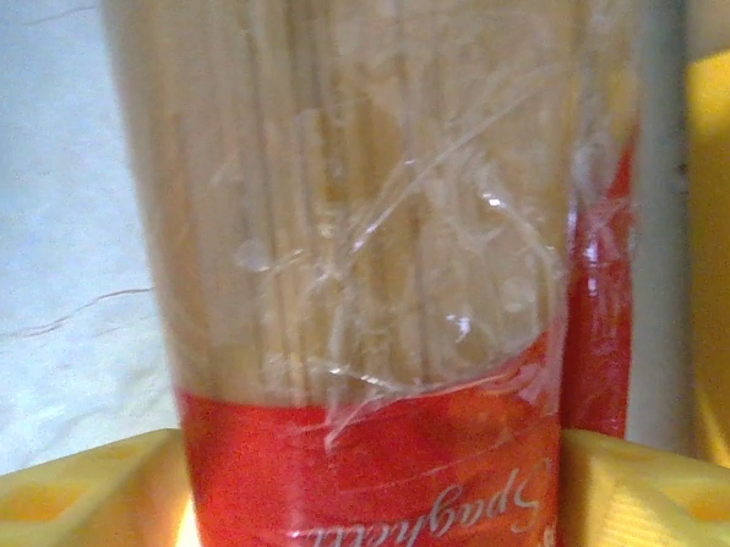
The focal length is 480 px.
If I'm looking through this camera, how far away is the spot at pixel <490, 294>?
6.7 cm.

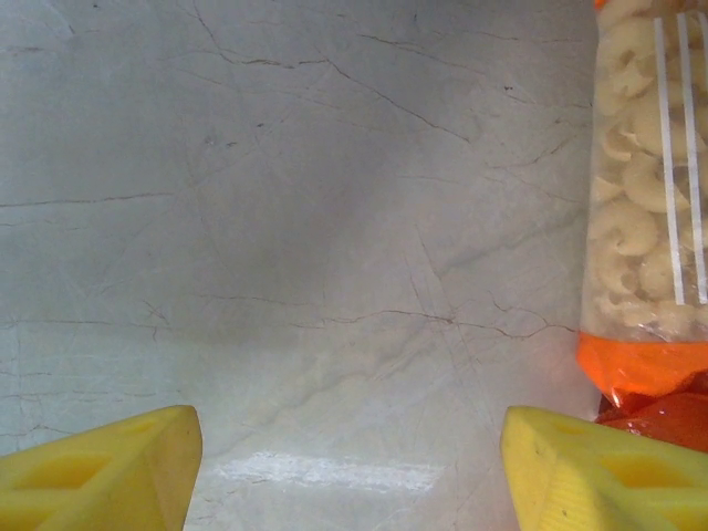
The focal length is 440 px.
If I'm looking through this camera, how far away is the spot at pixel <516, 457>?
8.8 cm.

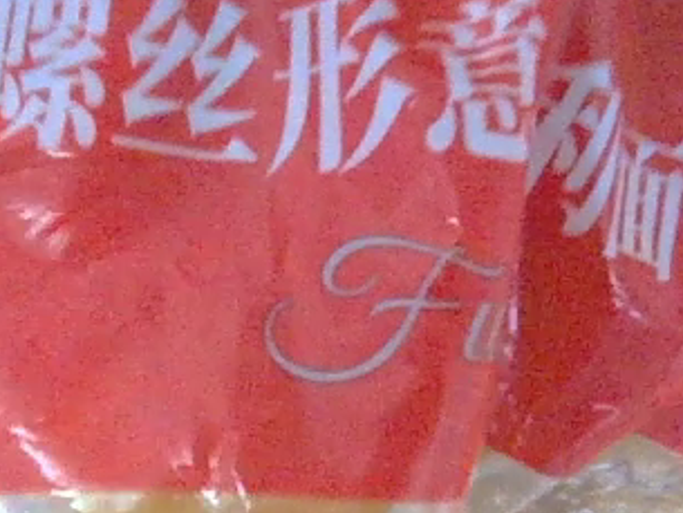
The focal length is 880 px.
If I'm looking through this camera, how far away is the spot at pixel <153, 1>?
7.5 cm.

